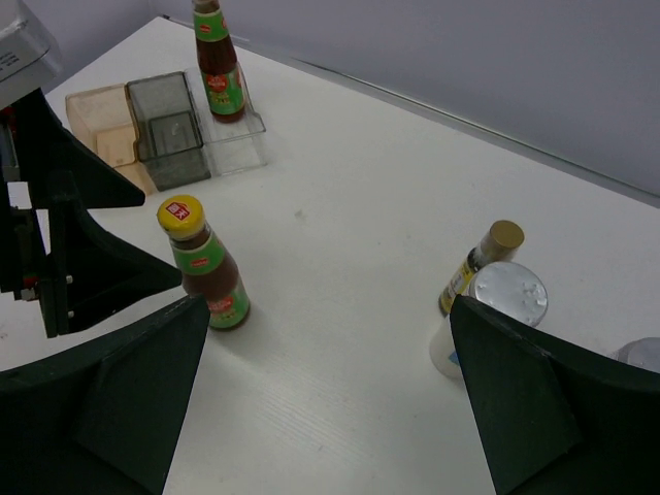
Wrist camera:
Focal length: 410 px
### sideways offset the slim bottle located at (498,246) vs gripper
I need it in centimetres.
Close to 14.0 cm to the right.

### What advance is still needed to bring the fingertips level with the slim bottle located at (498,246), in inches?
Roughly 5.3 in ahead of the tips.

